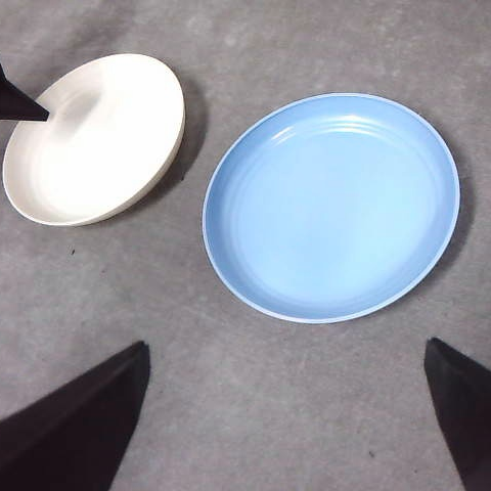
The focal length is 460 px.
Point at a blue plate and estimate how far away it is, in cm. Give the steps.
Position in the image: (330, 214)
Edge pixels: (213, 266), (448, 149)
Size in the image = sqrt((448 - 213)^2 + (266 - 149)^2) = 263 px
Actual size: about 19.6 cm
Distance from the camera = focal length * actual size / size in the image = 460 * 19.6 / 263 = 34.3 cm
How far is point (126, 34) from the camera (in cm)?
54.8
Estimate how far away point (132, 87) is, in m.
0.49
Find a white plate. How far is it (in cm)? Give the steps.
Position in the image: (80, 166)
Edge pixels: (23, 214), (169, 69)
Size in the image = sqrt((169 - 23)^2 + (214 - 69)^2) = 206 px
Actual size: about 19.6 cm
Distance from the camera = focal length * actual size / size in the image = 460 * 19.6 / 206 = 43.8 cm
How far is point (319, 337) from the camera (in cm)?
34.0
